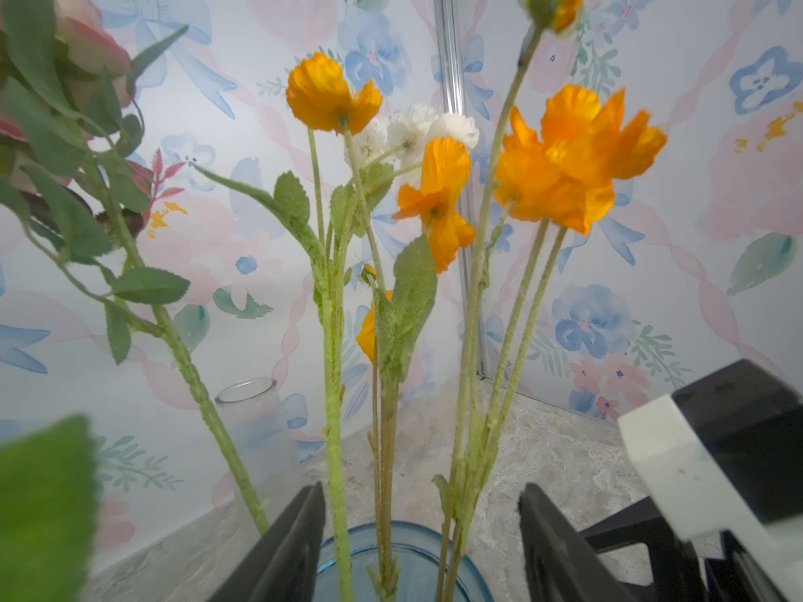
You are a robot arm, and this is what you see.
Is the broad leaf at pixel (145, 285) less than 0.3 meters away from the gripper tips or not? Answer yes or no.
yes
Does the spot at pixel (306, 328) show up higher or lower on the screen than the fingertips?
Higher.
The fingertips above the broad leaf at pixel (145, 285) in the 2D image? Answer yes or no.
No.
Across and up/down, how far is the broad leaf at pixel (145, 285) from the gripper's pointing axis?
Left: 11.4 centimeters, then up: 3.3 centimeters.
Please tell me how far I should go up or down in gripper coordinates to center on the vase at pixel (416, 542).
Down: 7.9 centimeters.
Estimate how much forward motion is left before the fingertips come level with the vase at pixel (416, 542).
3.7 centimeters.
